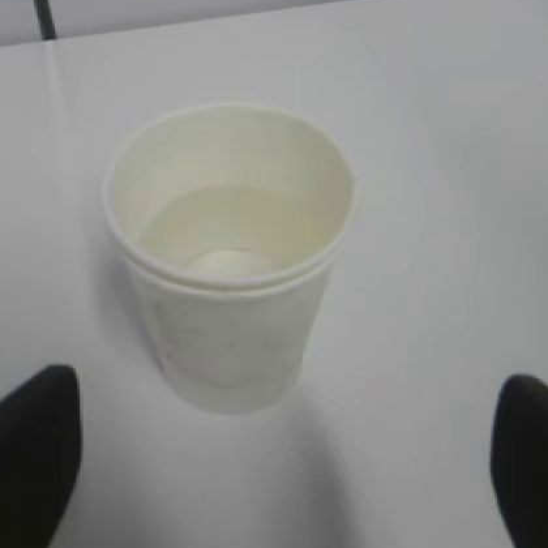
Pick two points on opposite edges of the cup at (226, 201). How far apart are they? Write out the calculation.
True span ≈ 9.3 cm
Endpoints: (166, 376), (259, 107)
Span in pixels = sqrt((259 - 166)^2 + (376 - 107)^2) = 285 px
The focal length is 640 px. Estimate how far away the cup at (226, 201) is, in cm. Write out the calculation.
Distance from the camera = focal length * true span / span in pixels = 640 * 9.3 / 285 = 20.9 cm
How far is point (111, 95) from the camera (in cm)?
34.6
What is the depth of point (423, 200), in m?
0.300
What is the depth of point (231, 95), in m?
0.353
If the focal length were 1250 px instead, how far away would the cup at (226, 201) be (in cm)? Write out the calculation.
Distance from the camera = focal length * true span / span in pixels = 1250 * 9.3 / 285 = 40.8 cm
